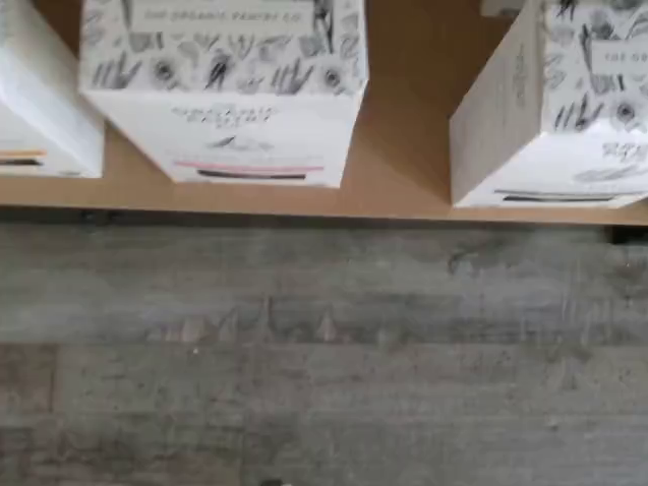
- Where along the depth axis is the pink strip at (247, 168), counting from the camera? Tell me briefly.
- 14.9 inches.
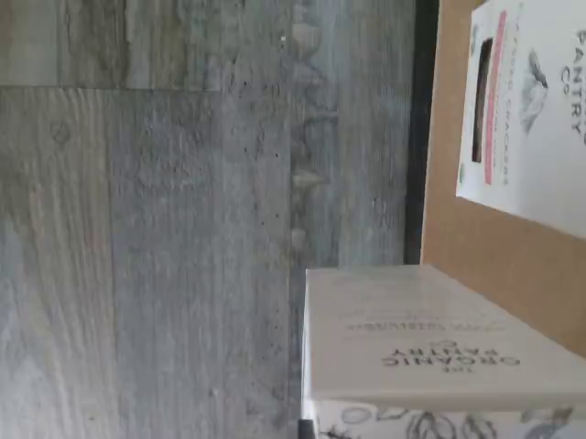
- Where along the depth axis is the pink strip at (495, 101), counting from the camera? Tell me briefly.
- 11.9 inches.
